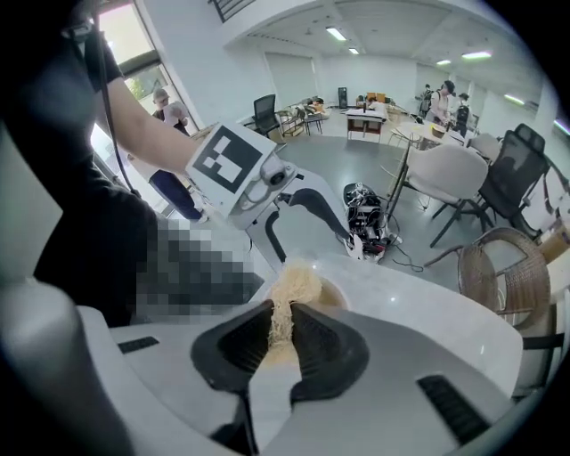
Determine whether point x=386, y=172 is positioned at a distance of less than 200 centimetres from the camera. yes
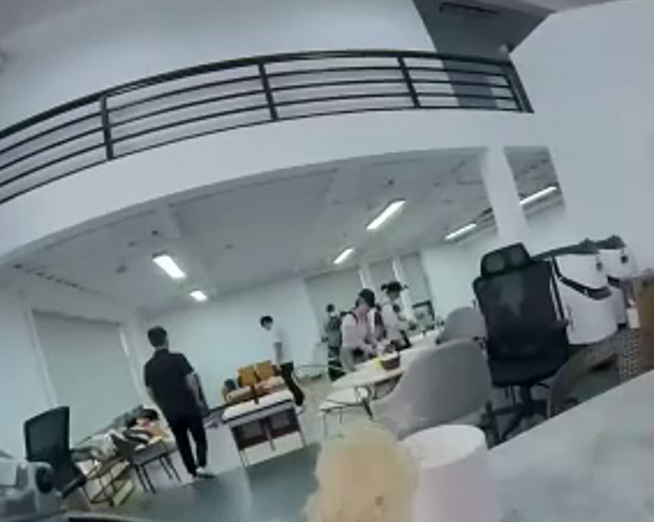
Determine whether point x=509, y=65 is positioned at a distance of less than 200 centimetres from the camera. no
